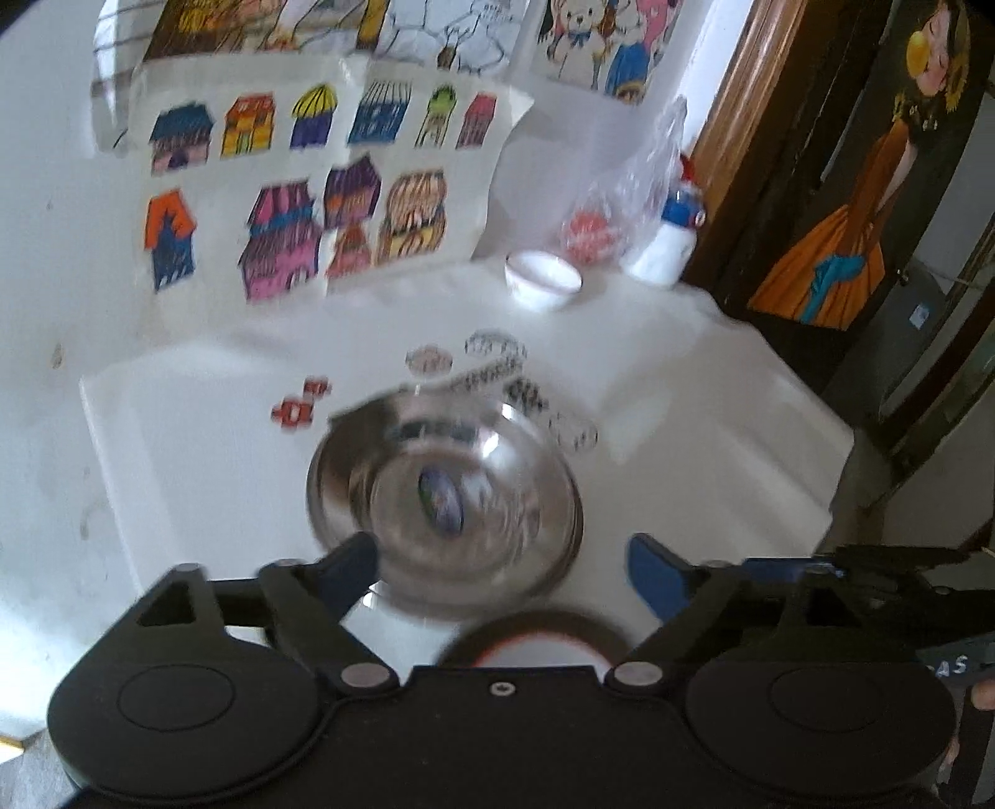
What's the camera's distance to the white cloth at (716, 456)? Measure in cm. 40.5 cm
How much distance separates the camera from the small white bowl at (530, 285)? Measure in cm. 46.1 cm
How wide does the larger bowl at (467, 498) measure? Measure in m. 0.162 m
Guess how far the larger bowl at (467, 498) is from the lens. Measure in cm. 29.6 cm
